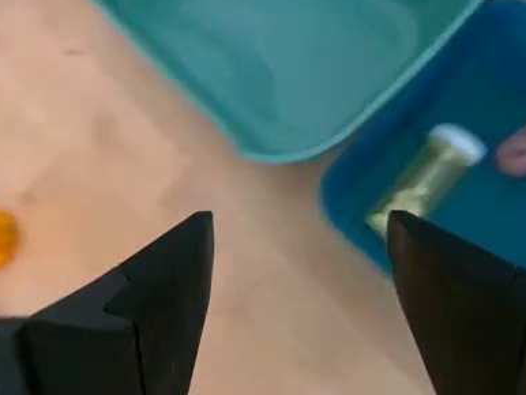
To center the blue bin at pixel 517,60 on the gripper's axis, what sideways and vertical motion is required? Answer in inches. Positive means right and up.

4.5, 0.9

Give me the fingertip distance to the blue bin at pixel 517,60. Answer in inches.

6.5

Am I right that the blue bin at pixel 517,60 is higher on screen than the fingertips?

yes

